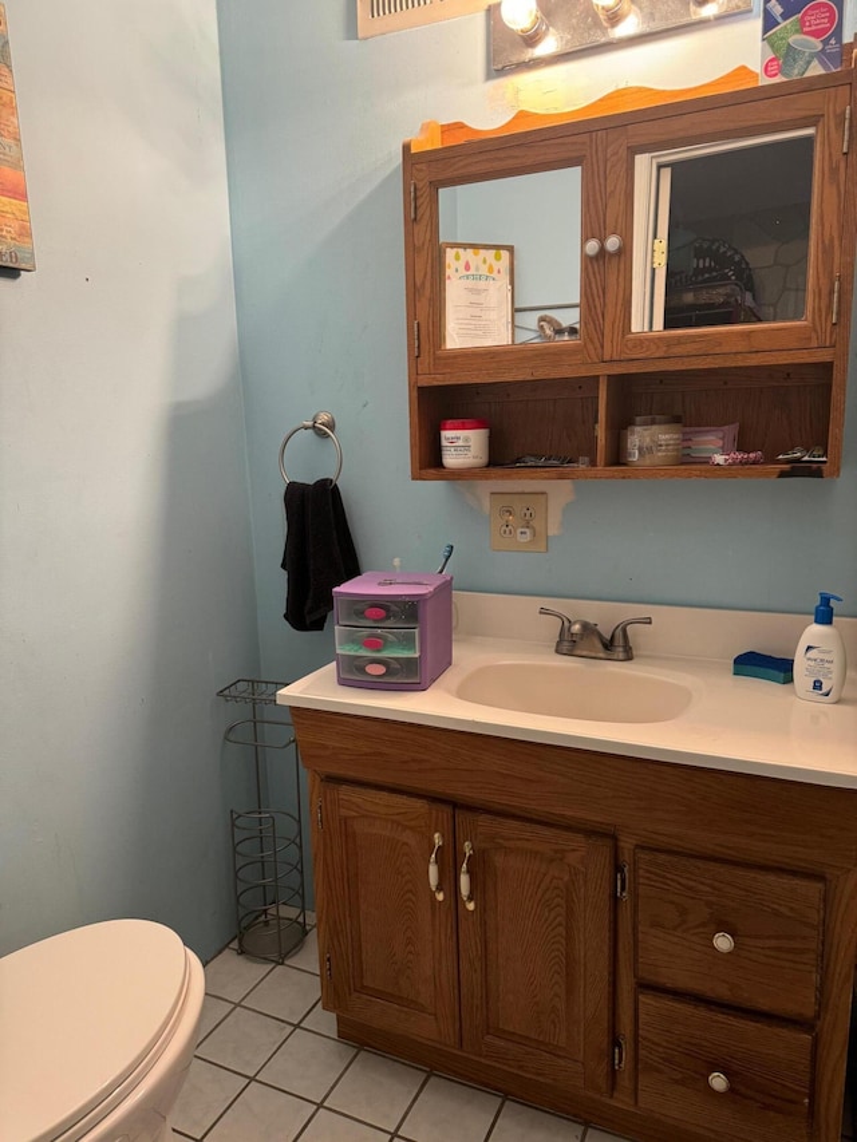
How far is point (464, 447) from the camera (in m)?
1.557
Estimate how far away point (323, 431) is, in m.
1.833
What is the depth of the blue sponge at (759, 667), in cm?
143.7
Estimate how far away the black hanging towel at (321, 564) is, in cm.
180.5
